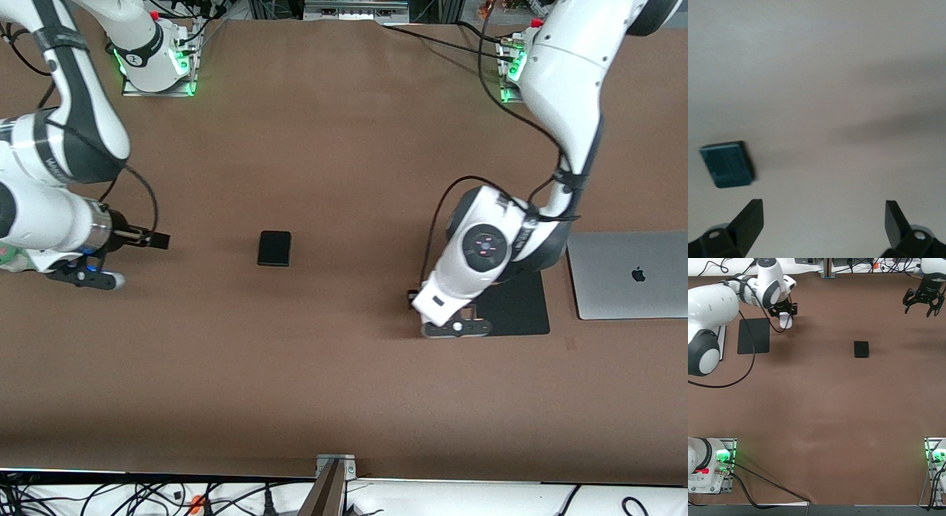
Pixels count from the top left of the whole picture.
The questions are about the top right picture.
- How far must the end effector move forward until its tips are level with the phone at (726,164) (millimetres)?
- about 198 mm
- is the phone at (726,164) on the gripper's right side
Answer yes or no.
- no
